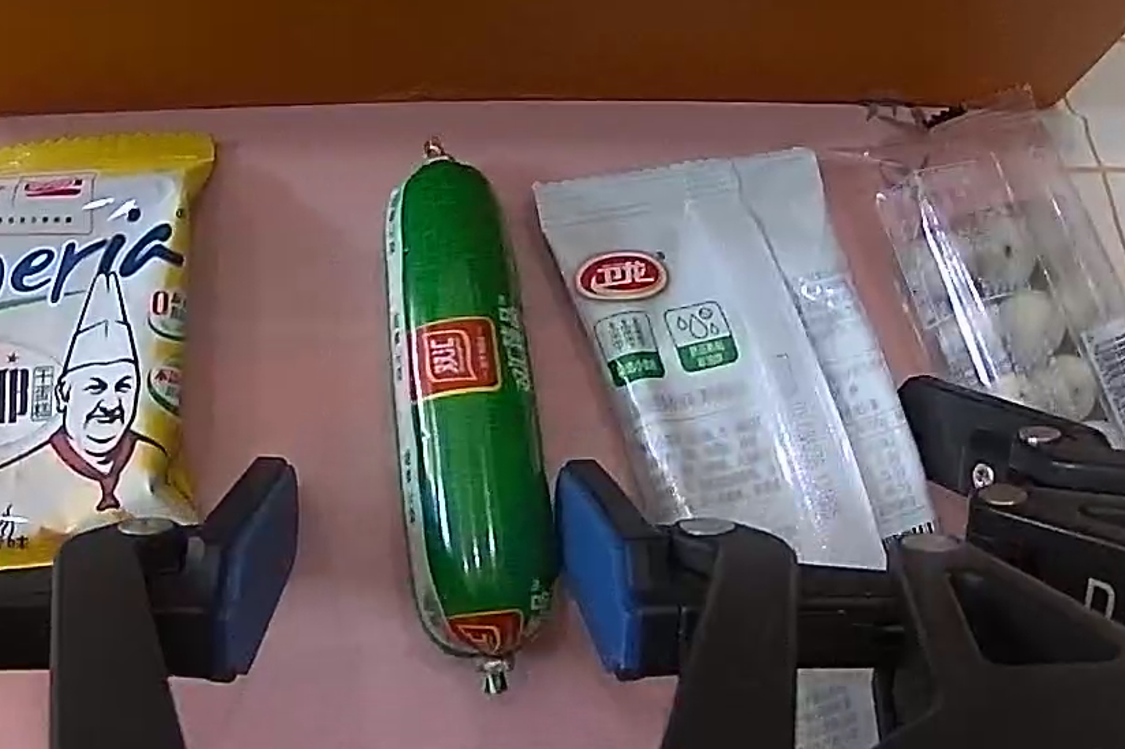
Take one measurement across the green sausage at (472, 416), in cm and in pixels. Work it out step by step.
Physical size ~ 2.2 cm
Edges: (395, 425), (536, 409)
Size in pixels = sqrt((536 - 395)**2 + (425 - 409)**2) = 142 px
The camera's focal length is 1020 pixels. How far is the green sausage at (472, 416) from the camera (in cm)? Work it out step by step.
Depth = focal length * physical size / size in pixels = 1020 * 2.2 / 142 = 15.8 cm
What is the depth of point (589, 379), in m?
0.18
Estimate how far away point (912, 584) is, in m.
0.08
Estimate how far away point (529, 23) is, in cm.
18.7
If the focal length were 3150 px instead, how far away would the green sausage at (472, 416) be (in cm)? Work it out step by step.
Depth = focal length * physical size / size in pixels = 3150 * 2.2 / 142 = 48.8 cm
